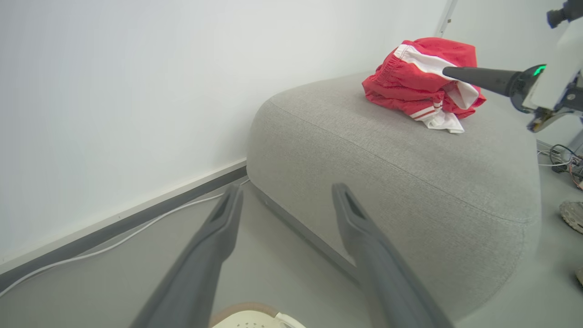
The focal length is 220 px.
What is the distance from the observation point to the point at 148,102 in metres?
0.457

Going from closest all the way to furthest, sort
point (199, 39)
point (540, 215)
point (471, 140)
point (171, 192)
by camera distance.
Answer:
point (540, 215)
point (471, 140)
point (199, 39)
point (171, 192)

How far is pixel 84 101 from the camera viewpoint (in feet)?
1.237

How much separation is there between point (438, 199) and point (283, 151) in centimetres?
28.8

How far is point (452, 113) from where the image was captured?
0.418 metres

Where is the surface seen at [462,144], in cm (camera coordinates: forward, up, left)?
(36.7, 4.8, -28.1)

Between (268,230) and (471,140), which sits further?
(268,230)

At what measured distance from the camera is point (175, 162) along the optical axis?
58.2 cm

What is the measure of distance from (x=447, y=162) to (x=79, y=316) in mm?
712

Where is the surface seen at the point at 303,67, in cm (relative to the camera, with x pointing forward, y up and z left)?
(73.9, 35.2, -3.1)

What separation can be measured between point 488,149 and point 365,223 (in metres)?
0.421

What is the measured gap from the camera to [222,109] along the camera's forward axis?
23.67 inches

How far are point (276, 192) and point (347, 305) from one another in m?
0.303

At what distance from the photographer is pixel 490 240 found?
282 mm

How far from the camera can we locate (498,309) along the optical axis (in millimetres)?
524

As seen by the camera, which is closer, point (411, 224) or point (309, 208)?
point (411, 224)

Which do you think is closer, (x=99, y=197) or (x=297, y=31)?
(x=99, y=197)

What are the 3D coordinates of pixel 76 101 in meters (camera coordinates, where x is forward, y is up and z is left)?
(0.369, 0.125, 0.383)

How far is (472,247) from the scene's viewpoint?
29.0 cm

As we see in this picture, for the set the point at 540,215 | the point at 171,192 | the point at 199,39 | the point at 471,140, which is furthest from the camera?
the point at 171,192

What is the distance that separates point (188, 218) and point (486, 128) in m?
0.736

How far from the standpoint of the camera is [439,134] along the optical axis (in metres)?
0.384

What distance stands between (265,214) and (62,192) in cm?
46.9
